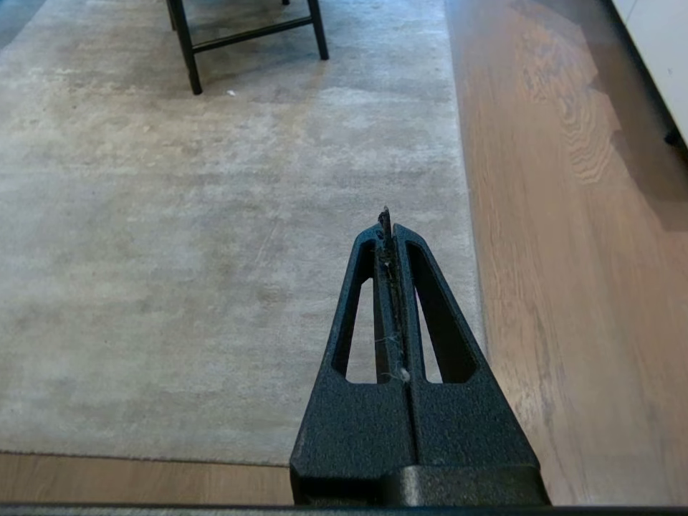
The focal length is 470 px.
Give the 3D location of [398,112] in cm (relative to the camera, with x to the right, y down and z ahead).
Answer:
(14.8, -39.7, 126.8)

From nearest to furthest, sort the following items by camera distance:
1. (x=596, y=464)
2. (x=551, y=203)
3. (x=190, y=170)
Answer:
(x=596, y=464)
(x=551, y=203)
(x=190, y=170)

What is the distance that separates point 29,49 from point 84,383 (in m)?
1.250

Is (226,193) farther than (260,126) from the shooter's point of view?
No

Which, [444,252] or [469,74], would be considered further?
[469,74]

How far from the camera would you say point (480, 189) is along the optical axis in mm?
1103

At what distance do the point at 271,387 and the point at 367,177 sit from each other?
0.555m

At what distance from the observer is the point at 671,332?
875 millimetres

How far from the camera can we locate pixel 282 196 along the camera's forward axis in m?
1.116

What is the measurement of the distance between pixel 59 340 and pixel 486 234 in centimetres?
92.5

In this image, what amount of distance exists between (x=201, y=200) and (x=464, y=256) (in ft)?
2.077

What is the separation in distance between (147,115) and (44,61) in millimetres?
492

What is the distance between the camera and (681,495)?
2.199 ft

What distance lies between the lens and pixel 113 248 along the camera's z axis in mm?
1049

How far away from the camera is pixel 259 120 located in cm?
127.4

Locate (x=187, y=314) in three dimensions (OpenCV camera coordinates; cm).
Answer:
(-32.3, 11.7, 95.0)

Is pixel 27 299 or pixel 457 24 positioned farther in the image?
pixel 457 24

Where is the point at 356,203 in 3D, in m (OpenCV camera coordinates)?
(0.030, -0.128, 1.094)

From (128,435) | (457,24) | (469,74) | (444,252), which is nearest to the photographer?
(128,435)

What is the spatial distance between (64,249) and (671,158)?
1480mm

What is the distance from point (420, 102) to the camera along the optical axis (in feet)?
4.238

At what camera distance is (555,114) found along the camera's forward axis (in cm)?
124.6

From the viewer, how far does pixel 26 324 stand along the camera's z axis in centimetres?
95.2
